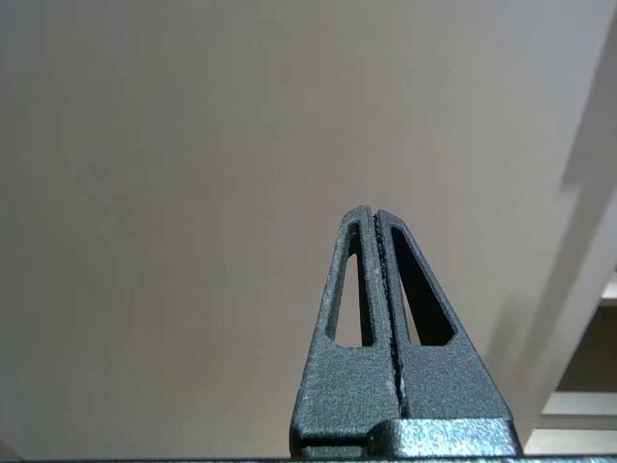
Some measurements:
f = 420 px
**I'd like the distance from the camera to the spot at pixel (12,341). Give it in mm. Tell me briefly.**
The camera sees the spot at pixel (12,341) at a depth of 631 mm.

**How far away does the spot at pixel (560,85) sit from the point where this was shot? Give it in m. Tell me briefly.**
The distance between the lens and the spot at pixel (560,85) is 0.348 m.

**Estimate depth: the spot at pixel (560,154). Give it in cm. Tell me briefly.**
The estimated depth of the spot at pixel (560,154) from the camera is 38.5 cm.

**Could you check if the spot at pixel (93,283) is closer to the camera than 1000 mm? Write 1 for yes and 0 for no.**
1

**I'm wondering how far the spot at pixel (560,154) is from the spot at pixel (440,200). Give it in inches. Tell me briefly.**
Going straight from the spot at pixel (440,200) to the spot at pixel (560,154) covers 4.7 in.

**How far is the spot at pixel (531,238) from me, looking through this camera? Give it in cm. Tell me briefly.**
From the lens, the spot at pixel (531,238) is about 44.8 cm away.

